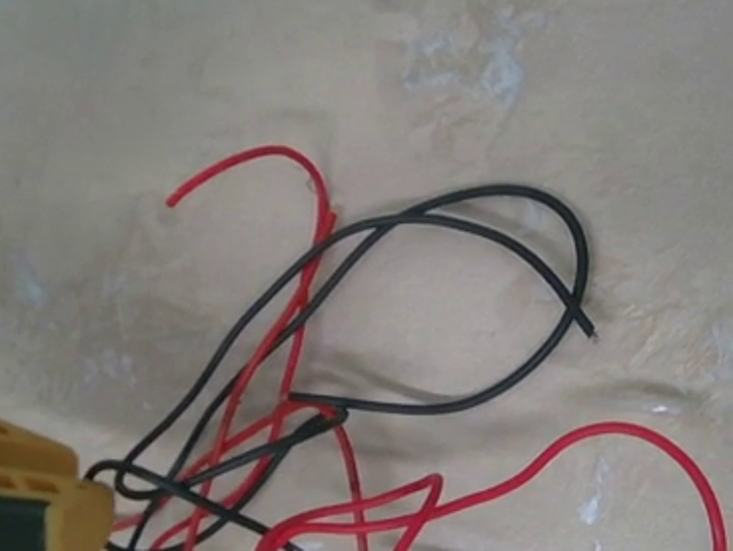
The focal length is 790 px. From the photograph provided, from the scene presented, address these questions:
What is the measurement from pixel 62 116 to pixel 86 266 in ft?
0.22

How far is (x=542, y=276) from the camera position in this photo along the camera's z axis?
23.1 cm

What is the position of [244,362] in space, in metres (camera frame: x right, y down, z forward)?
(-0.044, 0.032, 0.282)

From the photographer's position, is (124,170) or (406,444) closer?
(406,444)

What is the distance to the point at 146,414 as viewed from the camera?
303 millimetres

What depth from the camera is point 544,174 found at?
23.5 centimetres

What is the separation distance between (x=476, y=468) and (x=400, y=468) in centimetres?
2.6

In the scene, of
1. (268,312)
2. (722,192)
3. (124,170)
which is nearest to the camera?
(722,192)

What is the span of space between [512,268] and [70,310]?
0.19 m

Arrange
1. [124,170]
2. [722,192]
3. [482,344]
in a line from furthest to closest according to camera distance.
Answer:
[124,170], [482,344], [722,192]

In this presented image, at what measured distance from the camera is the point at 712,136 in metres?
0.21

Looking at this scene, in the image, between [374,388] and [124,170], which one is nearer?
[374,388]

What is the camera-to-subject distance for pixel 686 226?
21.4 cm

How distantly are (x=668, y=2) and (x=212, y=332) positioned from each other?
18.3 centimetres

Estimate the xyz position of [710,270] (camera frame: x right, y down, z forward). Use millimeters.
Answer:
(91, -1, 209)

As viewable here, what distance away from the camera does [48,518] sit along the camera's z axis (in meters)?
0.20

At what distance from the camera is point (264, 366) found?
278 mm

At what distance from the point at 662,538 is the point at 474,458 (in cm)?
5.7

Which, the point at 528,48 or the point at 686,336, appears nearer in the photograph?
the point at 686,336

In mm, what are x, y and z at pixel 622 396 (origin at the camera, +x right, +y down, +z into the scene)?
(71, 34, 217)

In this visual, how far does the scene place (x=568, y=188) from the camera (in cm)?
23.1

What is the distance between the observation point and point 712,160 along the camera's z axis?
0.696 feet

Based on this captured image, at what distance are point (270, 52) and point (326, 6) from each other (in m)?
0.03
